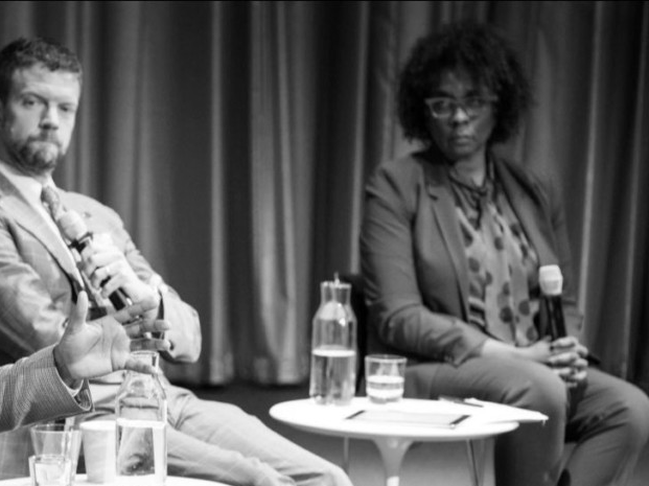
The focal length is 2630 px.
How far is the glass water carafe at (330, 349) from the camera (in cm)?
658.2
